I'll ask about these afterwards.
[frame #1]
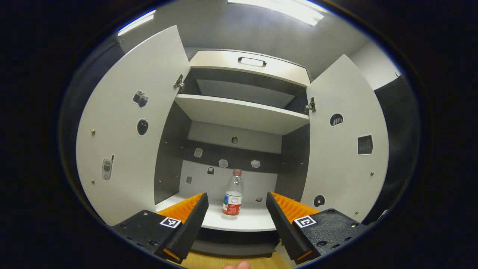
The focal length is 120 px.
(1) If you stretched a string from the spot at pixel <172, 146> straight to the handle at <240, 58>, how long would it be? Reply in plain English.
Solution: The vector from the spot at pixel <172, 146> to the handle at <240, 58> has a length of 471 mm.
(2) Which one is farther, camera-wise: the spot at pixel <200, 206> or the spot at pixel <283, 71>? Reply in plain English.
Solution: Checking the spot at pixel <200, 206> against the spot at pixel <283, 71>, the farther from the camera turns out to be the spot at pixel <283, 71>.
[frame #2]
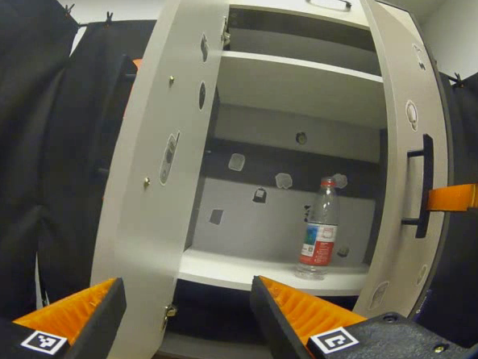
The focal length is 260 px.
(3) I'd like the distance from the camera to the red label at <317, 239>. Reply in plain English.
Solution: The camera sees the red label at <317, 239> at a depth of 465 mm.
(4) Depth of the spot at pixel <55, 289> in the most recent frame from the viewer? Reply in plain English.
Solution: From where the picture was taken, the spot at pixel <55, 289> in the most recent frame is about 733 mm away.
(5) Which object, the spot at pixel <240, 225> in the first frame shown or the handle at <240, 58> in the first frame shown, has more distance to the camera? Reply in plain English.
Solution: When the spot at pixel <240, 225> in the first frame shown and the handle at <240, 58> in the first frame shown are compared by camera distance, the farther is the handle at <240, 58> in the first frame shown.
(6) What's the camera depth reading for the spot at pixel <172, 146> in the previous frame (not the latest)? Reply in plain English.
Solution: The depth at the spot at pixel <172, 146> in the previous frame (not the latest) is 416 mm.
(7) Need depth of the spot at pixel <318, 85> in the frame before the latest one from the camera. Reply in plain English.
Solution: Seen from the camera, the spot at pixel <318, 85> in the frame before the latest one lies at a depth of 296 mm.
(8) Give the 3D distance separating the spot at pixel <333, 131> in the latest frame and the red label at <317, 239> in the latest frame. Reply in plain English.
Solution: Straight-line distance, the spot at pixel <333, 131> in the latest frame to the red label at <317, 239> in the latest frame: 376 mm.
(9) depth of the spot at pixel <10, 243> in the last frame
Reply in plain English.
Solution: Measured from the camera, the spot at pixel <10, 243> in the last frame is 578 mm away.
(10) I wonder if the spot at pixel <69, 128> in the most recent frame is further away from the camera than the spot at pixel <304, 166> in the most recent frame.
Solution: yes
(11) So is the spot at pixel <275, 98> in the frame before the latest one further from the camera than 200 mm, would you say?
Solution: yes
